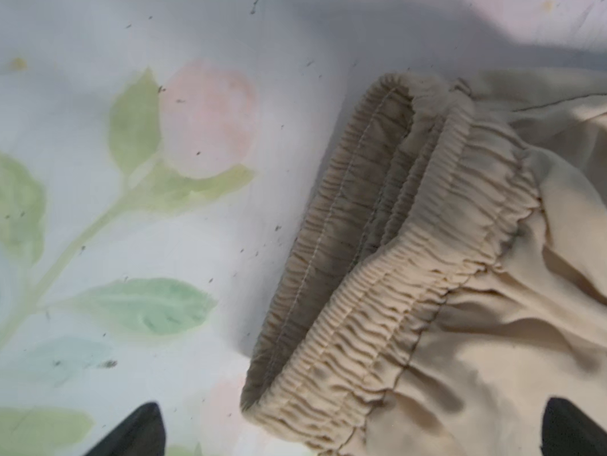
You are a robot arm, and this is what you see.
If the soft beige fabric shorts at (x=600, y=240) were pushed directly toward the centre of the photo, which way would it move in the image, right or left?
Left
To push the gathered elastic waistband at (x=425, y=197) out of the shot without it ever being centred, should the camera turn right or left?
Left
If you covered the right half of this photo with your hand, would most of the soft beige fabric shorts at (x=600, y=240) still be visible?
No
Using clock directions with 12 straight ahead, is the gathered elastic waistband at (x=425, y=197) nearer 9 o'clock or 3 o'clock for someone behind the camera facing the same way?
3 o'clock
